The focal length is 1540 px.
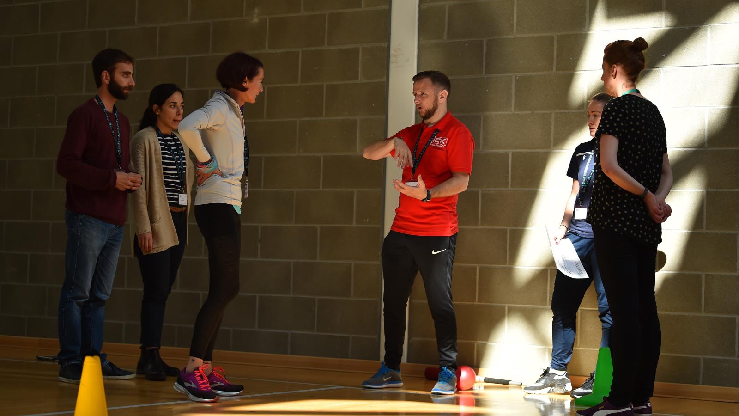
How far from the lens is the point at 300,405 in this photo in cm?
621

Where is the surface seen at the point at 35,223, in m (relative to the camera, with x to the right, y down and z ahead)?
(-2.36, 0.11, 10.88)

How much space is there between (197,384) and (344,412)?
2.00 ft

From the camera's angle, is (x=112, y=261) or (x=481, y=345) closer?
(x=112, y=261)

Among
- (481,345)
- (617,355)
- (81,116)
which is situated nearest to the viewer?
(617,355)

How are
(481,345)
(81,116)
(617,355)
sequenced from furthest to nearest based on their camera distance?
(481,345), (81,116), (617,355)

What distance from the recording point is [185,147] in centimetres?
828

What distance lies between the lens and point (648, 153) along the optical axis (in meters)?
5.56

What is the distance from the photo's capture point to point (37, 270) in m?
10.8

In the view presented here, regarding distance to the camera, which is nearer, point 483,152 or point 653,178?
point 653,178

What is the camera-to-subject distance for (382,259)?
8187 millimetres

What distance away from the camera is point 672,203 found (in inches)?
328

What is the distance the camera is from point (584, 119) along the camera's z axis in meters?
8.61

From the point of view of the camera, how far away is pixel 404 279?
25.2 ft

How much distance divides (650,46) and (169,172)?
8.91 feet

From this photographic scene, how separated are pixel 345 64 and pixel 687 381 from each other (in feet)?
9.76

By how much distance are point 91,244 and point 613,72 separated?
2.72 metres

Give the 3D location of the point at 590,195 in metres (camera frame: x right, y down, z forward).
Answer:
(1.11, -0.06, 7.72)

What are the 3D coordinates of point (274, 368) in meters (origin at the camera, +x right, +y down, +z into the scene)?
(-0.57, 0.97, 9.29)

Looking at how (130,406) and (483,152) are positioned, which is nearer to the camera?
(130,406)

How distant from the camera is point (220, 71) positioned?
6609mm

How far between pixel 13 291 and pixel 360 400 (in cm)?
497

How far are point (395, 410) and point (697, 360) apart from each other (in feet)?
8.12
